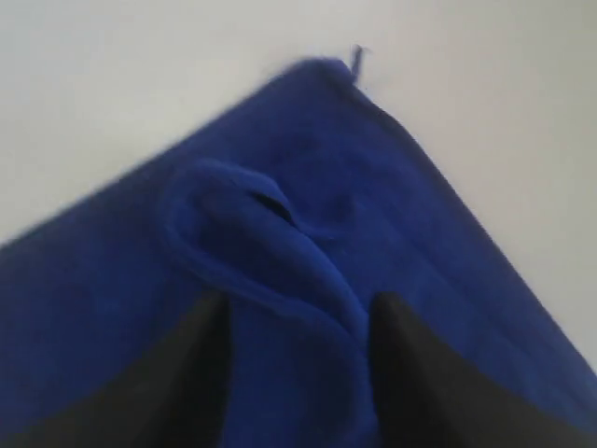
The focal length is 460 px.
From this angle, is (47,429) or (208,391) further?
(208,391)

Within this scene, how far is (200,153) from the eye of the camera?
230 millimetres

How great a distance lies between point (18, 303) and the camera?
212mm

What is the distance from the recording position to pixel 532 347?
0.747 feet

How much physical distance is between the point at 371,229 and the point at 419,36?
0.11 m

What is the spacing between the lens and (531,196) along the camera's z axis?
23.8 centimetres

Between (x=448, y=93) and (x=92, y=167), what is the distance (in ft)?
0.61

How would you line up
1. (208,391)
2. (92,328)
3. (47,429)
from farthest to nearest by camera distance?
(92,328), (208,391), (47,429)

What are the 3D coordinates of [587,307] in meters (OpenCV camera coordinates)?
(0.144, 0.050, 0.231)

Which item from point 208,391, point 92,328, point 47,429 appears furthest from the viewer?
point 92,328

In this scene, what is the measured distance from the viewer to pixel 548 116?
0.802ft

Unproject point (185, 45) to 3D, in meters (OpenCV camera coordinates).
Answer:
(-0.059, -0.085, 0.244)

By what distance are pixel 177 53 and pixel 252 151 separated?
6.6cm

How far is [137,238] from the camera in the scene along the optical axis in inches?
8.71

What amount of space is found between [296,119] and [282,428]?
148 millimetres

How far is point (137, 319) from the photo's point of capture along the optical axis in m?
0.22

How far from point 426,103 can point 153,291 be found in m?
0.17

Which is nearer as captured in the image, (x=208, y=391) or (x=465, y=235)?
(x=208, y=391)

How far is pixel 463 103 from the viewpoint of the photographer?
0.24m

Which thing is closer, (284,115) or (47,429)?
(47,429)

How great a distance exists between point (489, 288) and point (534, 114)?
0.10 meters

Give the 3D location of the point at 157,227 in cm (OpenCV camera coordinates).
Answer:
(-6.7, 1.0, 22.1)

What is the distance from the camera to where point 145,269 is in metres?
0.22
